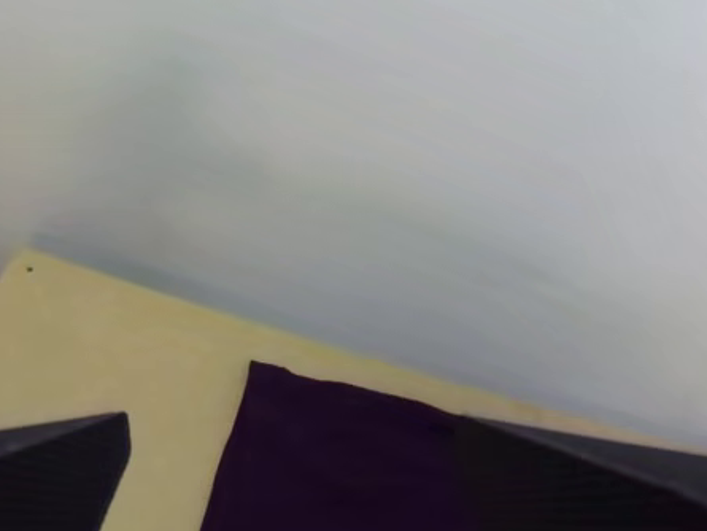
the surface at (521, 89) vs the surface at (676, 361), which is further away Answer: the surface at (676, 361)
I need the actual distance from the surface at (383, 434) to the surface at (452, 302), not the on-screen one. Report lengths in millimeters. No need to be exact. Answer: 188mm
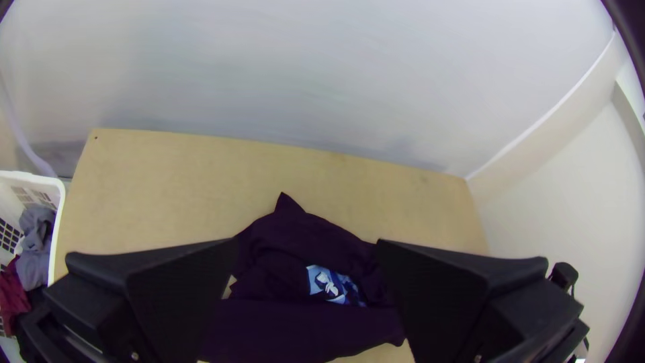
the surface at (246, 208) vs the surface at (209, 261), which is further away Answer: the surface at (246, 208)
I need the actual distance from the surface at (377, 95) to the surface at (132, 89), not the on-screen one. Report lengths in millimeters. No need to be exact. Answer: 567mm
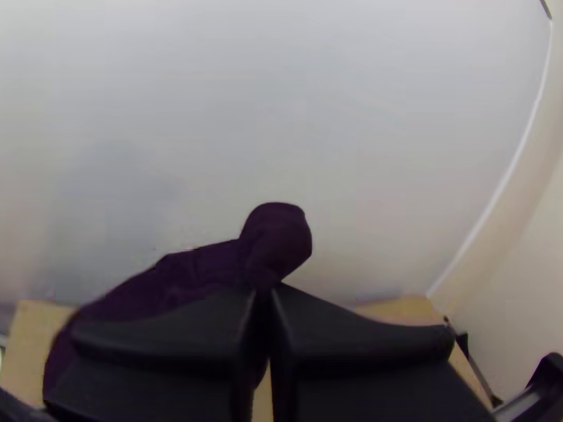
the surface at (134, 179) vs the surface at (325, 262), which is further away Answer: the surface at (325, 262)
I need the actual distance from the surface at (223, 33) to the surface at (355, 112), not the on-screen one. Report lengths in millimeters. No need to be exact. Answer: 273mm
